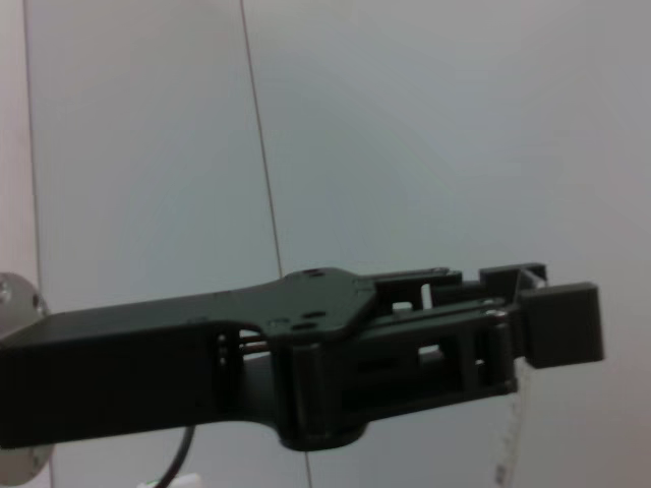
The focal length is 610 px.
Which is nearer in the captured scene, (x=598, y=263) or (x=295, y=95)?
(x=598, y=263)

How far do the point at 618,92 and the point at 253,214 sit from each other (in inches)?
13.48

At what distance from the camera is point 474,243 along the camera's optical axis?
500 mm

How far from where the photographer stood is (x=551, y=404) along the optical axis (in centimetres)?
45.9

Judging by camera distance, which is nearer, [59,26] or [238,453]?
[238,453]

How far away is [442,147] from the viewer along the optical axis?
52.2cm

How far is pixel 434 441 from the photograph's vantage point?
0.50m

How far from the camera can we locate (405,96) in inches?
21.44

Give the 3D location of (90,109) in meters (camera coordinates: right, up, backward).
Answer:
(-0.299, 0.168, -0.767)

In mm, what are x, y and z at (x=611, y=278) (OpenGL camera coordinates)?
(201, -24, -447)

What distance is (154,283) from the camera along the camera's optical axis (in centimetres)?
68.4

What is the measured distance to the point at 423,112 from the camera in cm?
53.4

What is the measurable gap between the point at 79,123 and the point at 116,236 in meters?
0.16

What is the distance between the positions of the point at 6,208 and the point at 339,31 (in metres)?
0.48

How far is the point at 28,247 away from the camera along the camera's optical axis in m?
0.78

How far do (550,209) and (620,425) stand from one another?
6.36 inches

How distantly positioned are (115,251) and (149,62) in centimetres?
22.3

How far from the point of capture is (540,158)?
1.575 ft

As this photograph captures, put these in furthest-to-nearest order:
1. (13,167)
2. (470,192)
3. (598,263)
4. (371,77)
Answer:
(13,167) > (371,77) > (470,192) > (598,263)

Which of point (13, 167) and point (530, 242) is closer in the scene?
point (530, 242)

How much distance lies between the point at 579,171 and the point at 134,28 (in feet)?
1.77

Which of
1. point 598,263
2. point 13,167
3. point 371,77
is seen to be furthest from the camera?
point 13,167

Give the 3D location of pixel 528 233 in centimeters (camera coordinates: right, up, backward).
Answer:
(15.2, 0.9, -47.9)
